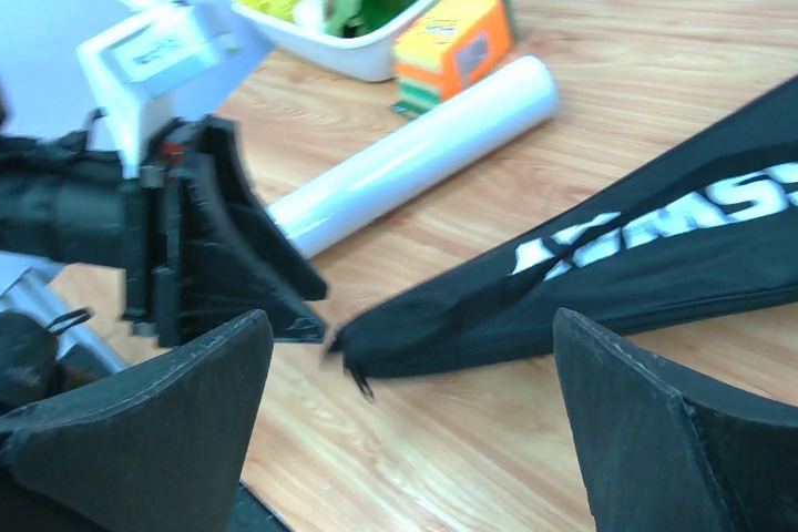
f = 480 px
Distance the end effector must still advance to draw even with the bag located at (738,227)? 14.2 centimeters
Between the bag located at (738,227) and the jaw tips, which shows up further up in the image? the bag located at (738,227)
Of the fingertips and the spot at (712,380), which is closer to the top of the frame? the fingertips
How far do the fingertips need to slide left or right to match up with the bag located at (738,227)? 22.6 centimeters to the right
